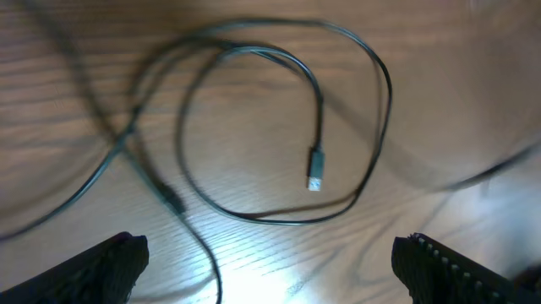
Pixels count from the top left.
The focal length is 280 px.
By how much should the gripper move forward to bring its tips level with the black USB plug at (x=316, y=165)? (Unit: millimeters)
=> 180
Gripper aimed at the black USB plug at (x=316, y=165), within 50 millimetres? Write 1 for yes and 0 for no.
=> 0
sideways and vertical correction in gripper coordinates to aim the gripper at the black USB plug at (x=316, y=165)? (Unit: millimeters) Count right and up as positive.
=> 46, -65
